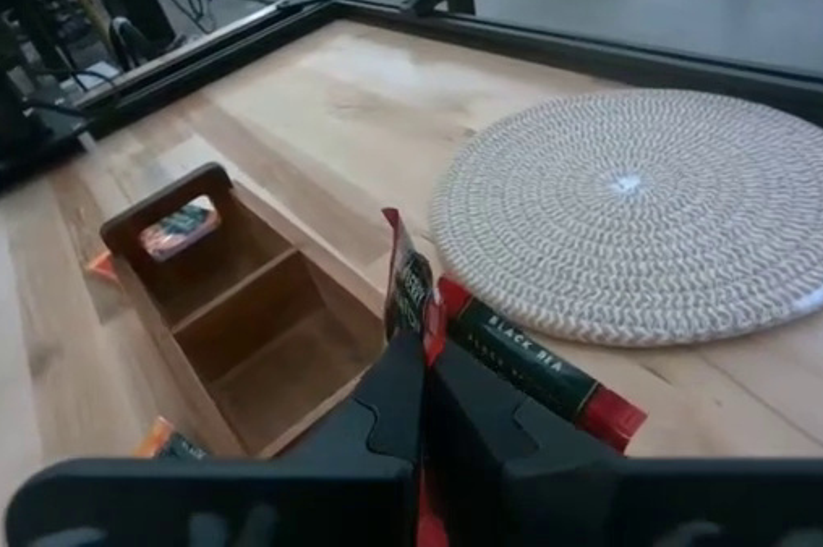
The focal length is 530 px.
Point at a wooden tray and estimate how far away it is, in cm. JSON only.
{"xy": [264, 329], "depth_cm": 23.7}
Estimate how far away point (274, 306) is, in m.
0.234
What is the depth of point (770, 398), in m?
0.178
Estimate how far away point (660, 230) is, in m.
0.236
